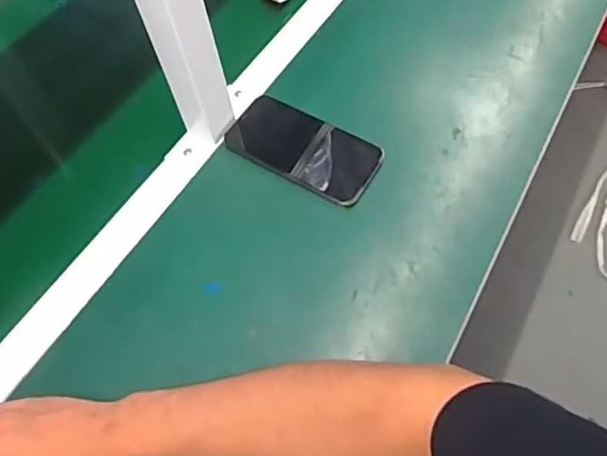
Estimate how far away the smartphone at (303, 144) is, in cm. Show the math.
Edges: (238, 117), (370, 183)
True span across the line of sight ≈ 15.5 cm
Apparent span = sqrt((370 - 238)^2 + (183 - 117)^2) = 148 px
Focal length ≈ 550 px
Depth = focal length * true span / apparent span = 550 * 15.5 / 148 = 57.6 cm
